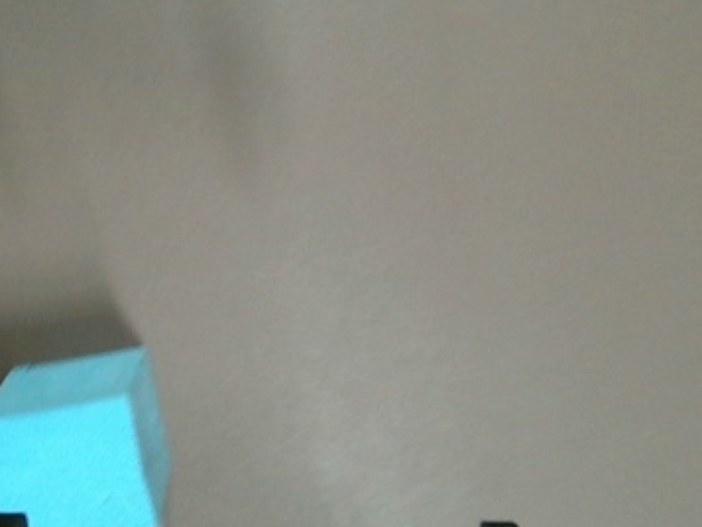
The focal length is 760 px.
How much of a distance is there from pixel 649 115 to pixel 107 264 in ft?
0.81

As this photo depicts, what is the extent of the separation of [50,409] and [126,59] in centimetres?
14.3

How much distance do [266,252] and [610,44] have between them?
175mm

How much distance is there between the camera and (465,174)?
0.34m

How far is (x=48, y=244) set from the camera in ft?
1.03

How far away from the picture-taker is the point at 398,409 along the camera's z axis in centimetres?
35.5

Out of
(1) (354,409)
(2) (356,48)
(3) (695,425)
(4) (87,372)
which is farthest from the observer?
(3) (695,425)

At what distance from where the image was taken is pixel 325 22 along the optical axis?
31.7 cm

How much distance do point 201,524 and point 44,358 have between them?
0.10 m

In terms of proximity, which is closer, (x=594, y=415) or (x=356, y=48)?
(x=356, y=48)

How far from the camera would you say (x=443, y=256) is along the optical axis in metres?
0.34

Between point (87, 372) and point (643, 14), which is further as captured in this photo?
point (643, 14)

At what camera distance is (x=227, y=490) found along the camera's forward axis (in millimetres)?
348

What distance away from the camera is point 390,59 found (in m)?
0.33

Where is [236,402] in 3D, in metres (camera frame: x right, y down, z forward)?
(-0.052, 0.063, 0.341)

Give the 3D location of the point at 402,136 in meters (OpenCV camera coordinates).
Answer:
(0.022, -0.055, 0.332)

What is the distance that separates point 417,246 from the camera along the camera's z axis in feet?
1.12

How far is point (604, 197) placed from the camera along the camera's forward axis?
35.2 cm

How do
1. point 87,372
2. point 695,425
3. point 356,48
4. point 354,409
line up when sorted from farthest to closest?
point 695,425
point 354,409
point 356,48
point 87,372

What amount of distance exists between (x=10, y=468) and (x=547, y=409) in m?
0.24

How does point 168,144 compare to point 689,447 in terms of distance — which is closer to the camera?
point 168,144

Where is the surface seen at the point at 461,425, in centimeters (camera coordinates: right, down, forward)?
(5.1, 7.6, 36.1)

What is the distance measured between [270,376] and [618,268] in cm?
16.8
